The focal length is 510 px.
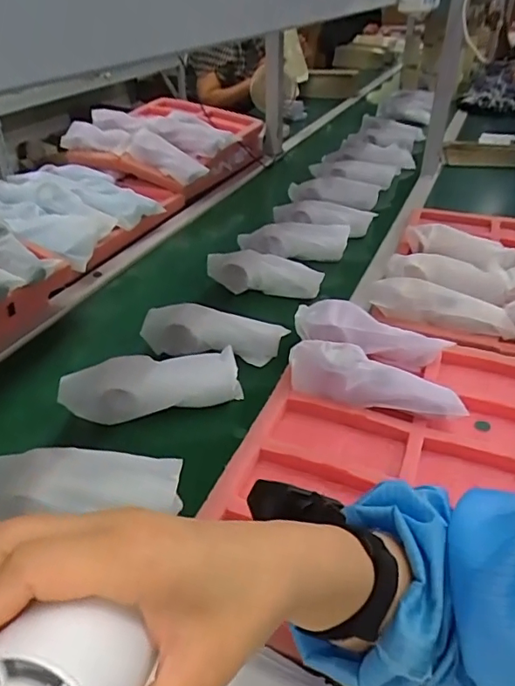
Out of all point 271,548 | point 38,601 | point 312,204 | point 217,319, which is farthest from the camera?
point 312,204

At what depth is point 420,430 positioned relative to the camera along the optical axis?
0.549 metres

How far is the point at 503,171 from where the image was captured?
1.360m

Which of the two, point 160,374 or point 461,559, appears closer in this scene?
point 461,559

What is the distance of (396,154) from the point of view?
130.2 centimetres

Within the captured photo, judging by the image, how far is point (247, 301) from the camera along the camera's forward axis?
0.855 m

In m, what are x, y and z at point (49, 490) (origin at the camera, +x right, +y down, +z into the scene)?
(-0.189, 0.134, 0.466)

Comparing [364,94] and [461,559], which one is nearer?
[461,559]

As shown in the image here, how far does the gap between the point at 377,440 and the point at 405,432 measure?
1.22 inches

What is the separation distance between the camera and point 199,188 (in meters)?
1.137

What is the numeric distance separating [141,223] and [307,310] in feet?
1.591

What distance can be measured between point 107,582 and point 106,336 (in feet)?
2.618

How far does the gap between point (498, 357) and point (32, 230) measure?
753mm

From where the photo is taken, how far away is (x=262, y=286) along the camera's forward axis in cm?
83.2

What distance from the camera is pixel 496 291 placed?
2.436 feet

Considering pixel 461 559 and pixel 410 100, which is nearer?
pixel 461 559

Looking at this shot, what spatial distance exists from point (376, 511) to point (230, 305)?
1.864 feet

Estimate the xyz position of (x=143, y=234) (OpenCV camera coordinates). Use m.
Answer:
(-0.227, -0.217, 1.020)

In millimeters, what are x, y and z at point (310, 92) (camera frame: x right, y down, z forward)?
(205, -972, 1982)

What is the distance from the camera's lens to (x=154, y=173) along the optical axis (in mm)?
1112

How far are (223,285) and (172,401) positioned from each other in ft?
0.931

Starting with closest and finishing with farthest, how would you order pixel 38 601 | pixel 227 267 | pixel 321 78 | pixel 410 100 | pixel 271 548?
pixel 38 601, pixel 271 548, pixel 227 267, pixel 410 100, pixel 321 78

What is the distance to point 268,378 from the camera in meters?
0.716
